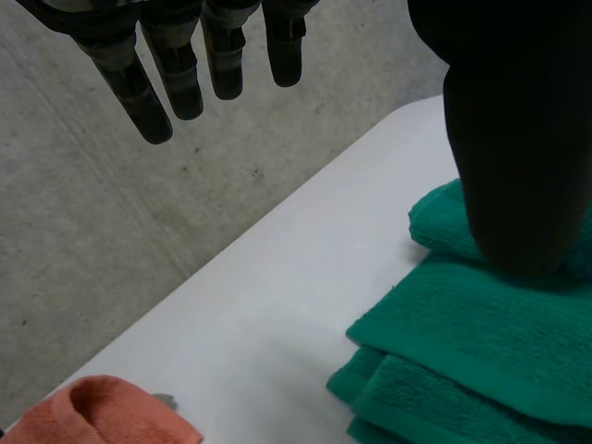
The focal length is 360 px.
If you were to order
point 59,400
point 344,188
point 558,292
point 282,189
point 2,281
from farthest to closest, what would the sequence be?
point 282,189
point 344,188
point 2,281
point 59,400
point 558,292

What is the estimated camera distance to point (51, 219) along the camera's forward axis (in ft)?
1.614

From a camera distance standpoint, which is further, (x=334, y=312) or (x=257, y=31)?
(x=257, y=31)

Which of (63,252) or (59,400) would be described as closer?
(59,400)

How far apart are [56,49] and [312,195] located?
0.427 metres

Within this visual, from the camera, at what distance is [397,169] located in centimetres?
56.5

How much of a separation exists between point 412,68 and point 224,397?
90.5 cm

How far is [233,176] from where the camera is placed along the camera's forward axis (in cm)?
65.1

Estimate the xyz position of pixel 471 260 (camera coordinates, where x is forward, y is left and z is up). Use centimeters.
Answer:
(26.8, -12.9, -2.6)

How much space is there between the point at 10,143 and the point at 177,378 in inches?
14.54

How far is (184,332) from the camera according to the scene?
441 millimetres

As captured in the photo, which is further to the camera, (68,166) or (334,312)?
(68,166)

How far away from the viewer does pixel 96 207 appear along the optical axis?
1.719ft

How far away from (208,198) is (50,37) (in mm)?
307

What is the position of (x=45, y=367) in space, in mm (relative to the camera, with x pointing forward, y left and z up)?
(497, 347, -197)

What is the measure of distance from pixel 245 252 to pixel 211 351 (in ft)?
0.698

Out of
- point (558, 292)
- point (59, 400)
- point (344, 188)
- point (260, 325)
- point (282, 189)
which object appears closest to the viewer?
point (558, 292)

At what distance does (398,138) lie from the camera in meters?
0.699

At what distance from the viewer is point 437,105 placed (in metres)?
0.762

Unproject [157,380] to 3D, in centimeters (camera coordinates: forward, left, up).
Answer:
(37.7, 14.5, -16.3)

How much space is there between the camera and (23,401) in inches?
19.05

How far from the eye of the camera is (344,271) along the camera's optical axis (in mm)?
390

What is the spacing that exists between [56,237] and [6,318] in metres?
0.119
